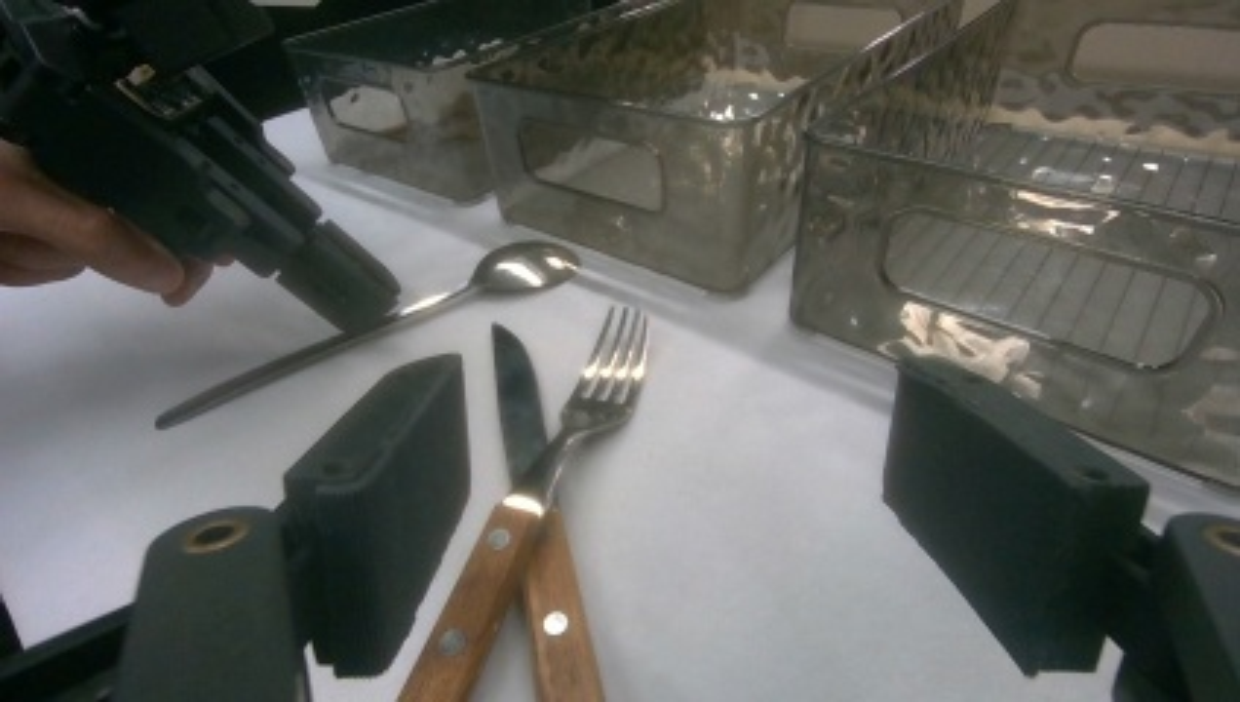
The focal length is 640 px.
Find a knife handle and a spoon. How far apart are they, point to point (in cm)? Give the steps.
Knife handle: pixel (565, 665), depth ≈ 14.4 cm
Spoon: pixel (527, 267), depth ≈ 30.1 cm
Offset across the image ≈ 11.5 cm
Depth offset = 30.1 - 14.4 = 15.7 cm
Total distance = √(offset across the image² + depth offset²) = √(11.5² + 15.7²) = 19.5 cm
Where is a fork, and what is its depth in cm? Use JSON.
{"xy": [595, 413], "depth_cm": 22.2}
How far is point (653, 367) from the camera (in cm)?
24.4
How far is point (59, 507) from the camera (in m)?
0.210
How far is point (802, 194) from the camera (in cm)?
22.1
